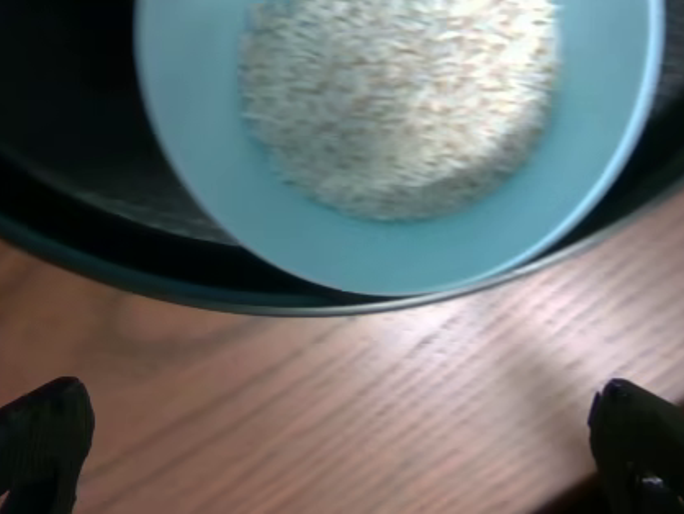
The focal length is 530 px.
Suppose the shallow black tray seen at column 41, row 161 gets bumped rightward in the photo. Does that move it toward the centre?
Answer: yes
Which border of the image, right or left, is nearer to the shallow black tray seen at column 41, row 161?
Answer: left
